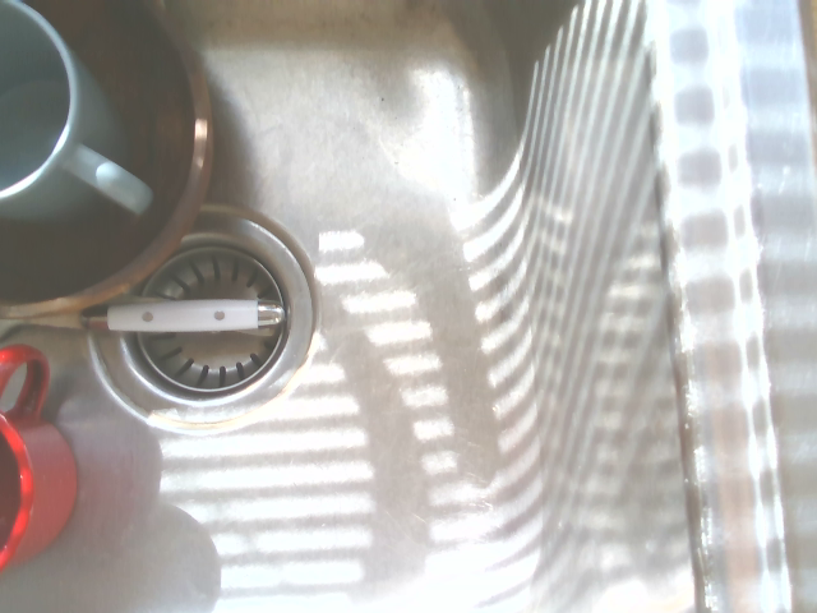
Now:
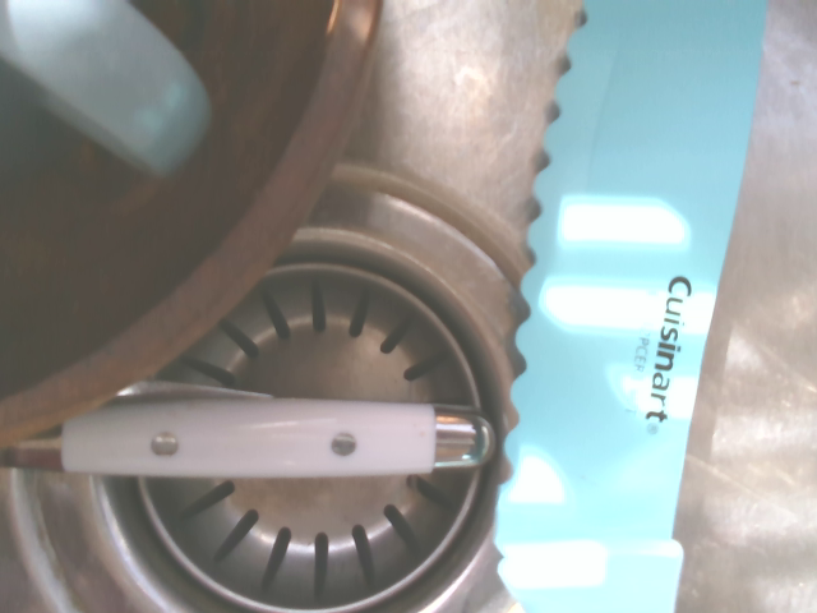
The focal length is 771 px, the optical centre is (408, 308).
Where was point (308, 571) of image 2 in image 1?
[217, 378]
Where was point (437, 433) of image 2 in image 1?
[258, 311]
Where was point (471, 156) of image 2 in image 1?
[274, 199]
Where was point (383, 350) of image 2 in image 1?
[247, 286]
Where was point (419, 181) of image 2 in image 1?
[252, 211]
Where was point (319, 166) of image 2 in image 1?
[191, 209]
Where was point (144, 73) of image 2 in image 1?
[131, 186]
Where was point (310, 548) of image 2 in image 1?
[218, 370]
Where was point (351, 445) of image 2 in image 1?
[222, 316]
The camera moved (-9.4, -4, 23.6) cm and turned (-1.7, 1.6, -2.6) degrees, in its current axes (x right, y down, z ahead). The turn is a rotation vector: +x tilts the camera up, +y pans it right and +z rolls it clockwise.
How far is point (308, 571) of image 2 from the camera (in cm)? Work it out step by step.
Same point in image 1: (217, 378)
Lens distortion: small
Corrected for the turn = (217, 378) rotated by (1.7, -1.6, 2.6) degrees = (192, 346)
Disparity in y = 346 - 571 = -225 px
Pixels from centre = 346 - 308 = 38 px
Depth = (focal length * move down - pixels from centre * move ahead) / disparity = (771 * (-4) - 38 * 23.6) / (-225) = (-3084 - 896.8) / (-225) = -3980.8 / (-225) = 17.7 cm
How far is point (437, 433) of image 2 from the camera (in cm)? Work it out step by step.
Same point in image 1: (258, 311)
Lens distortion: small
Corrected for the turn = (258, 311) rotated by (1.7, -1.6, 2.6) degrees = (236, 281)
Disparity in x = 236 - 437 = -201 px
Pixels from centre = 236 - 408 = -172 px
Depth = (focal length * move right - pixels from centre * move ahead) / disparity = (771 * (-9.4) - (-172) * 23.6) / (-201) = (-7247.4 - (-4059.2)) / (-201) = -3188.2 / (-201) = 15.9 cm
